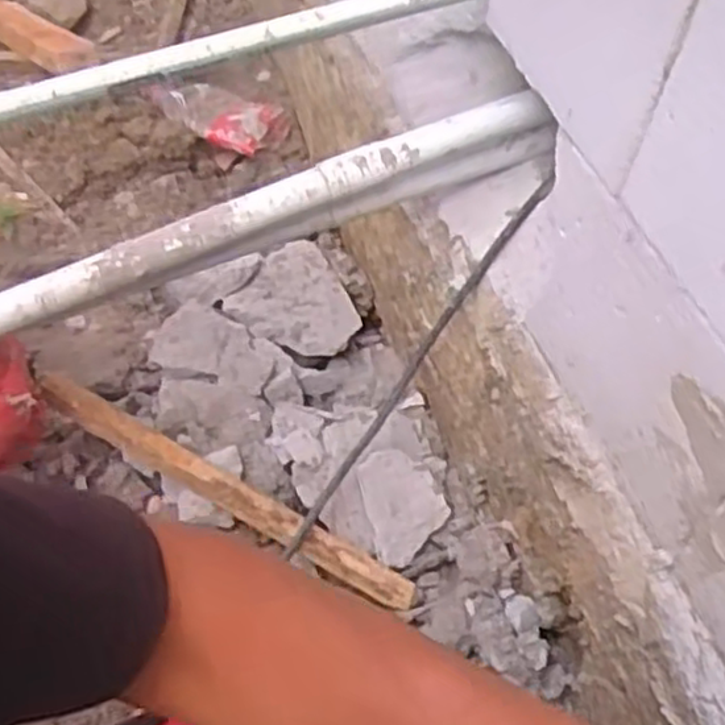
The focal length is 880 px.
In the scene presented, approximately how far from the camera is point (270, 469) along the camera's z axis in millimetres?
871

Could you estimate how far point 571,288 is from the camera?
655mm

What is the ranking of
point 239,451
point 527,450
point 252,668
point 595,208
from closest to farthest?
point 252,668, point 595,208, point 527,450, point 239,451

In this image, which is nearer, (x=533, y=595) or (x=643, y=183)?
(x=643, y=183)

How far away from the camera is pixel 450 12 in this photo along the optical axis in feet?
2.515

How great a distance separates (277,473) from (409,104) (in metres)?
0.390

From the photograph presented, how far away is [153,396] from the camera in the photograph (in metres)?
0.915

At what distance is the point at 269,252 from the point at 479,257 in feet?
0.920

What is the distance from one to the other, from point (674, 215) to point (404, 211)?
0.397 m

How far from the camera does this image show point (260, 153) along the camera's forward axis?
3.880 ft

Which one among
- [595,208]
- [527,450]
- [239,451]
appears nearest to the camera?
[595,208]

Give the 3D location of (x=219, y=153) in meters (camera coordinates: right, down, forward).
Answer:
(-0.196, -0.286, 1.180)

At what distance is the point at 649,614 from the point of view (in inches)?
24.75

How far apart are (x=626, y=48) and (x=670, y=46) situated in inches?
1.85

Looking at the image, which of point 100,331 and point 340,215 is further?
point 100,331

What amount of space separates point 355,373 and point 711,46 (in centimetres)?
61.5

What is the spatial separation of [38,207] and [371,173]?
57.8 cm

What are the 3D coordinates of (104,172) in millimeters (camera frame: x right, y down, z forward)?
(-334, -247, 1118)

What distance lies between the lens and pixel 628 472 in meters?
0.642

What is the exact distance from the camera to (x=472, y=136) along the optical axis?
2.385 ft

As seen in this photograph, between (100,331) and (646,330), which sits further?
(100,331)

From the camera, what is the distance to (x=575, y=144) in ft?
1.929

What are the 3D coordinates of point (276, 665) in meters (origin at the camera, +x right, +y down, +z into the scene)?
(-0.036, 0.125, 0.373)
